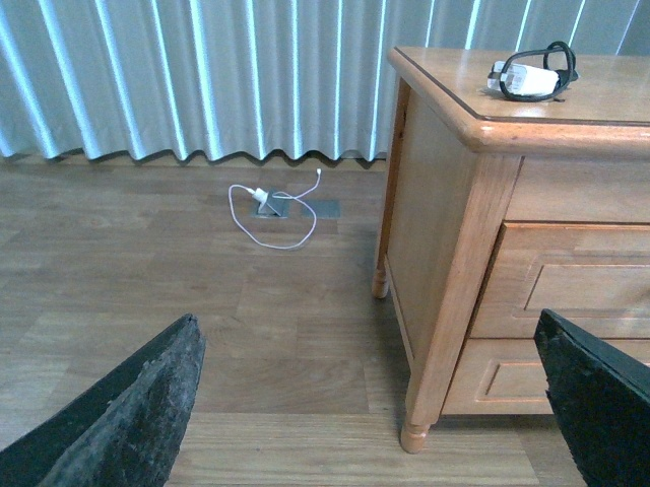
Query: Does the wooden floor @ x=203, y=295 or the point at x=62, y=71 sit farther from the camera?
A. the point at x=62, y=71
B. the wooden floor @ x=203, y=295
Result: A
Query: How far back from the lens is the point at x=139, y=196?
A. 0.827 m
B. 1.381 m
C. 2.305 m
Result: B
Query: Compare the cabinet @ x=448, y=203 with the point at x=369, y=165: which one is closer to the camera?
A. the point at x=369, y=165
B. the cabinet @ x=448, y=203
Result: B
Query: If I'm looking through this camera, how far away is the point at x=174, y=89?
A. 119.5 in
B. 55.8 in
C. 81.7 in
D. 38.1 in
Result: B
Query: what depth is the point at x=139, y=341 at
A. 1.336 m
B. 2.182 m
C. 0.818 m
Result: C
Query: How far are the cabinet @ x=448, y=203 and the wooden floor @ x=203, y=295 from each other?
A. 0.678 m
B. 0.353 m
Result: A
